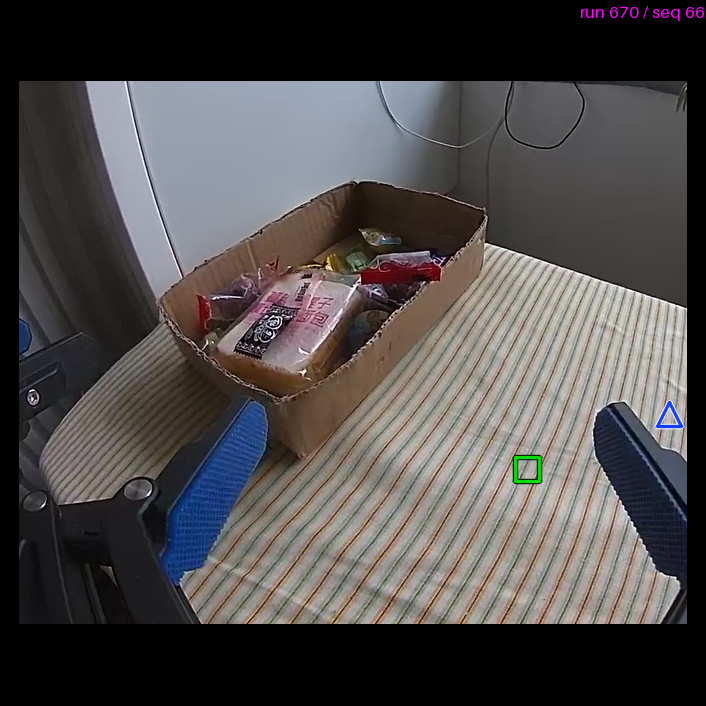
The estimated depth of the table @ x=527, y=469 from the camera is 241 mm.
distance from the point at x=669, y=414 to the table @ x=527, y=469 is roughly 122 mm
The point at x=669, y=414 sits 239 mm from the camera.
